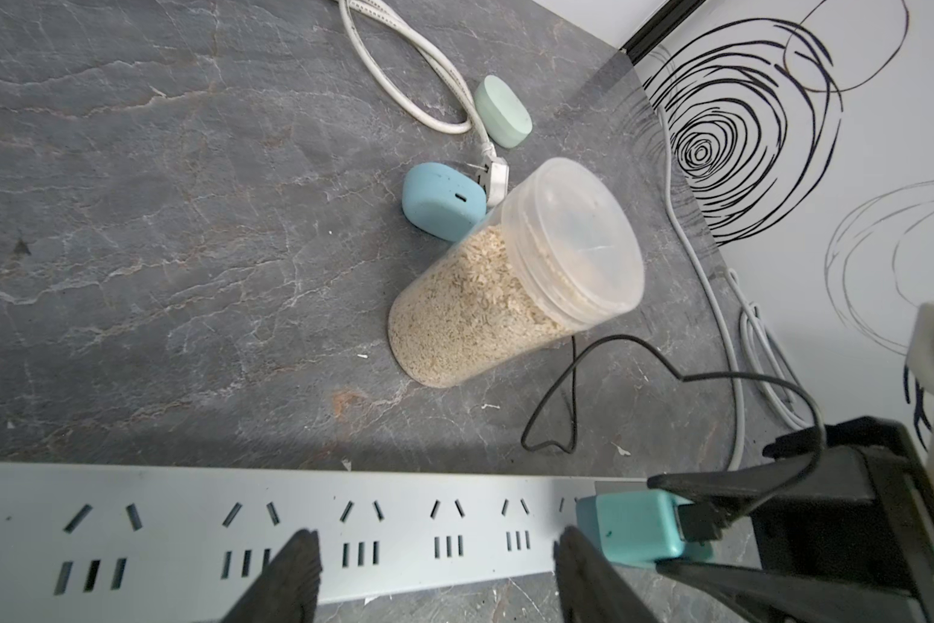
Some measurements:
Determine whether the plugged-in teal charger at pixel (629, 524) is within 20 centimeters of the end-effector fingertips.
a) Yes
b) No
a
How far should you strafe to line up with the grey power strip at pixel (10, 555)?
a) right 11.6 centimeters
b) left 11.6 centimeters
b
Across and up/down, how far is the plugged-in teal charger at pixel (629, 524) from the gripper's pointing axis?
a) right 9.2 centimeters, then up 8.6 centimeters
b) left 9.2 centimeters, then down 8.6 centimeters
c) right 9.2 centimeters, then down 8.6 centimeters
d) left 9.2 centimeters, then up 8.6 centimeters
c
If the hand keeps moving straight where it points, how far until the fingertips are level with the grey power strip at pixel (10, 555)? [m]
0.008 meters
